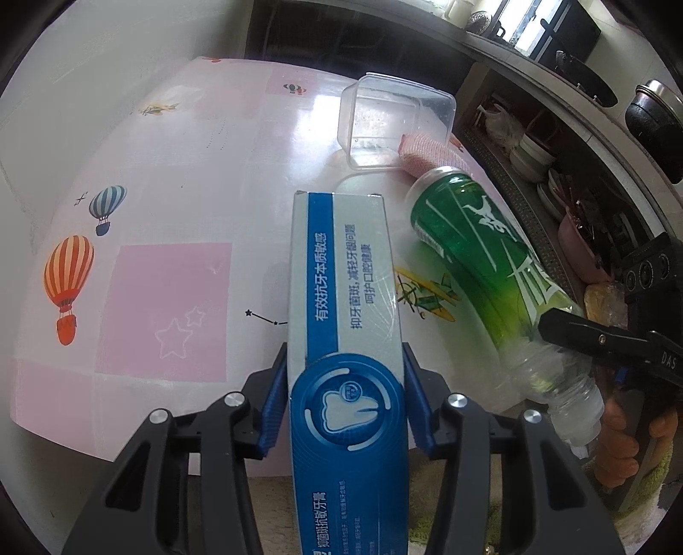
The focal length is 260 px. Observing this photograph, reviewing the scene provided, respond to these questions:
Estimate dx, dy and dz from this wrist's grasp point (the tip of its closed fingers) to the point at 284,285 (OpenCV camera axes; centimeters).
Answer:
(-3.7, -3.5, 4.0)

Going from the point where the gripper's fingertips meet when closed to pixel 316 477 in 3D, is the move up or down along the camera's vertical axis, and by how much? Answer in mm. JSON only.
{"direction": "down", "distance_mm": 36}

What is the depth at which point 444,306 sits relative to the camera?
0.649ft

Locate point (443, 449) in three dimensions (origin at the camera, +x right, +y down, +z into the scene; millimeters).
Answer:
(31, 49, 64)

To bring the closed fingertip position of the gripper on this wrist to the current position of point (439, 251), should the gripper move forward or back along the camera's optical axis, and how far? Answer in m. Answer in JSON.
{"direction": "forward", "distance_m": 0.063}

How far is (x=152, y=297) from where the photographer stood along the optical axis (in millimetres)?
138

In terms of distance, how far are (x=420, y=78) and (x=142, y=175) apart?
1.527 meters

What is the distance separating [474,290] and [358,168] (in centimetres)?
17.3

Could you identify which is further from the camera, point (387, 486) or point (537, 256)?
point (537, 256)

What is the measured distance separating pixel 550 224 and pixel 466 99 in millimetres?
638

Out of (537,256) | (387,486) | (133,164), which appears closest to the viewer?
(387,486)

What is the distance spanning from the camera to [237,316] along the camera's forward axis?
151 mm

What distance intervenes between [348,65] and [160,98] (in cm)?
125.6

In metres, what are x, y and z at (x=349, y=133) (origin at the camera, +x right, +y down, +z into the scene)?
(0.009, -0.168, 0.254)

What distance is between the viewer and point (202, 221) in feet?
0.580

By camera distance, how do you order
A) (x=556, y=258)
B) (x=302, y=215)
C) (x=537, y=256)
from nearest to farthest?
(x=302, y=215)
(x=556, y=258)
(x=537, y=256)

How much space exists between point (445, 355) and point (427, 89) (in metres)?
0.281

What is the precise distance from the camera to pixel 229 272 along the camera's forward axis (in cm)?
16.4

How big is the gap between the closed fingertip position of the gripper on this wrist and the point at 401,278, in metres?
0.093

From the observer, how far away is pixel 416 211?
19.5 centimetres

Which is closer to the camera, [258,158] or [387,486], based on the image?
[387,486]

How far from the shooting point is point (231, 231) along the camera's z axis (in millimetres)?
180

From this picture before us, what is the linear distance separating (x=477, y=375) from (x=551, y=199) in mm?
849

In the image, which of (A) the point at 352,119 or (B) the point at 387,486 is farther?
(A) the point at 352,119

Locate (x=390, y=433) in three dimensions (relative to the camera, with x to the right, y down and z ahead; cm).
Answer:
(1.9, 5.6, 8.7)

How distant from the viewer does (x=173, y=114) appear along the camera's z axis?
23.9cm

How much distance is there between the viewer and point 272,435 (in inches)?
2.98
